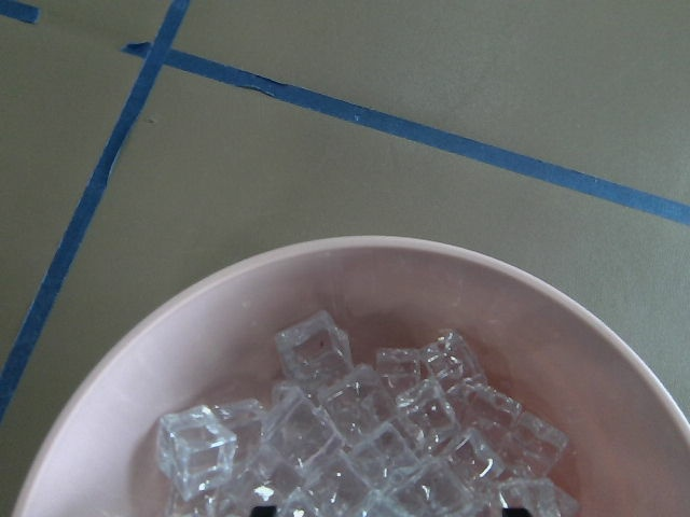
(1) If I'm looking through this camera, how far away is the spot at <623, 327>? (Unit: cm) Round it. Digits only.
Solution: 24
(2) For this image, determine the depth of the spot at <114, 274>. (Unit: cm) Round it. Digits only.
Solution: 25
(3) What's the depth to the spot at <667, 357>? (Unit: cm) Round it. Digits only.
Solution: 24
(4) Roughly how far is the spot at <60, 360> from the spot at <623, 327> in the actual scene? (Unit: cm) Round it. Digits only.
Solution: 27
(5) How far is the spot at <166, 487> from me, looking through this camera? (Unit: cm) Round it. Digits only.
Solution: 19
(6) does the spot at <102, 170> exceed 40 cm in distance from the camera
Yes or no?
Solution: no
